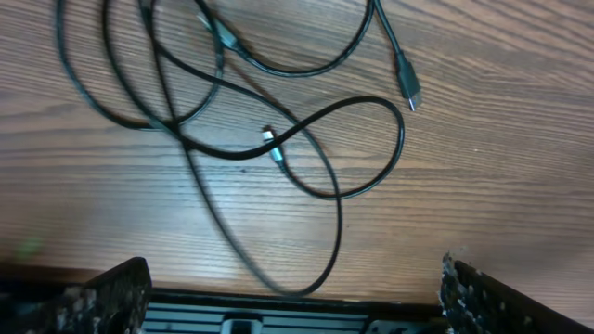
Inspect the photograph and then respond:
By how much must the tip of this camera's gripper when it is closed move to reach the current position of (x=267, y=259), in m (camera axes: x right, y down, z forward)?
(-0.033, 0.066, 0.235)

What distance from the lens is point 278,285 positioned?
1.158 ft

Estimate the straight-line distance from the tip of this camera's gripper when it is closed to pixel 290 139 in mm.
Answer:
174

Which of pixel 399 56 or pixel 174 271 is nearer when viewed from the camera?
pixel 399 56

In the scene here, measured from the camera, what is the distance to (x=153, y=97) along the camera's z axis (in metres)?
0.23

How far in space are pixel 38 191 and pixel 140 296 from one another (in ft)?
0.82

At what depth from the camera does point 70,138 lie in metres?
0.24

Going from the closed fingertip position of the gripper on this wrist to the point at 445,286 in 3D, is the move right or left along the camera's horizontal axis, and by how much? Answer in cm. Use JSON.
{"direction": "right", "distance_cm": 4.6}

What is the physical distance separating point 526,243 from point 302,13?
366mm

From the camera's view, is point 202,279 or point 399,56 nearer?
point 399,56

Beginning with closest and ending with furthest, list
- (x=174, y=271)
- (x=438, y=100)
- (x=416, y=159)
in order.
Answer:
(x=438, y=100), (x=416, y=159), (x=174, y=271)

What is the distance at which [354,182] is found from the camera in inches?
11.34

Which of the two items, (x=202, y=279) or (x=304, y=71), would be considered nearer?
(x=304, y=71)

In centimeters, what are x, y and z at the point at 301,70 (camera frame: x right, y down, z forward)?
(0.2, -7.4, 23.0)

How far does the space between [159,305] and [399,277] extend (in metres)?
0.28

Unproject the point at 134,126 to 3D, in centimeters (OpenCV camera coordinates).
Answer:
(-13.2, -3.3, 24.0)

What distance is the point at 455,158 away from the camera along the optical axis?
0.28m

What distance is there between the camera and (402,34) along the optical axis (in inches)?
8.81

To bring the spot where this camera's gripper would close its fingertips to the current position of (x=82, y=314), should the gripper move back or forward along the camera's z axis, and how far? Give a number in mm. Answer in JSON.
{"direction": "back", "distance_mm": 29}

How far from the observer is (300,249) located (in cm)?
32.6

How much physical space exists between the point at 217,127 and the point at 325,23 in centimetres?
11.5

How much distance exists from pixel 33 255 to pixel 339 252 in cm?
31.1

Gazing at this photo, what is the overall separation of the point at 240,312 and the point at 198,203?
0.15m

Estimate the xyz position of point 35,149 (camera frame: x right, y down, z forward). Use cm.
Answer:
(-21.3, -1.5, 24.2)

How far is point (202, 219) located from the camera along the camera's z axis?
0.29 meters

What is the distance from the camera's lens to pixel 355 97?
245 millimetres

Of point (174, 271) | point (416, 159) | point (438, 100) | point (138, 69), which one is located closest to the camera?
point (138, 69)
